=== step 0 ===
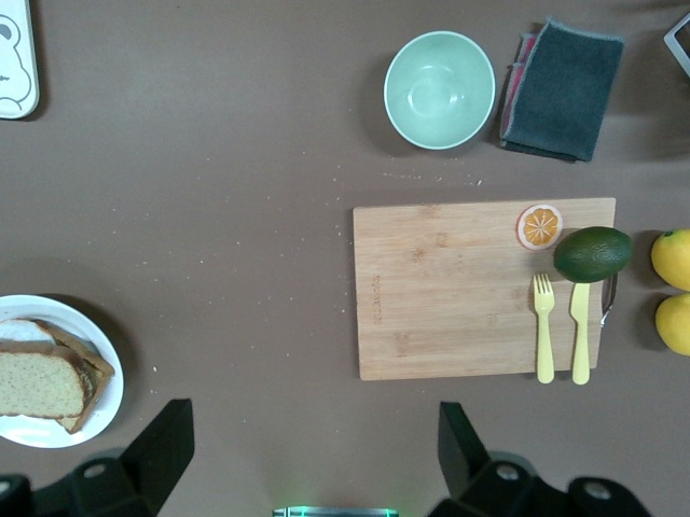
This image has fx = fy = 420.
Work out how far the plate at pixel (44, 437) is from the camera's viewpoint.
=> about 581 millimeters
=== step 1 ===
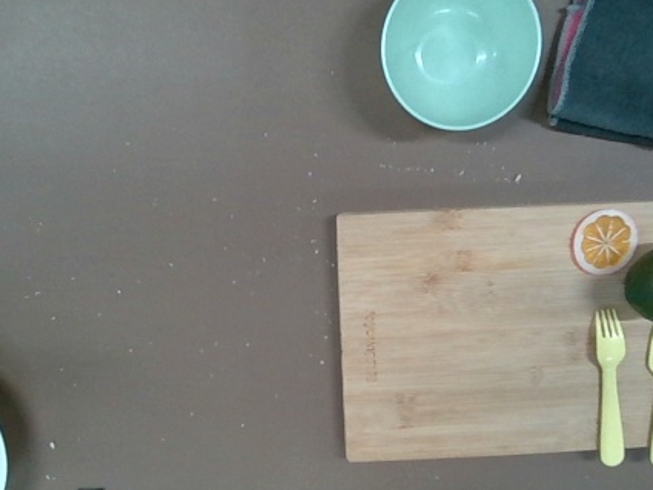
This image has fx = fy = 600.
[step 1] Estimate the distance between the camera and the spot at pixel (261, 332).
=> about 545 millimeters
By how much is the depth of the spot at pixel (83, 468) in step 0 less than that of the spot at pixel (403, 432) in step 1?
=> 444 millimeters
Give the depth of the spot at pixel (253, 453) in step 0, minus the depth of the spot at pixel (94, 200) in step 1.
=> 94 millimeters
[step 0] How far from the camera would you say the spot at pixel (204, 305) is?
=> about 558 millimeters
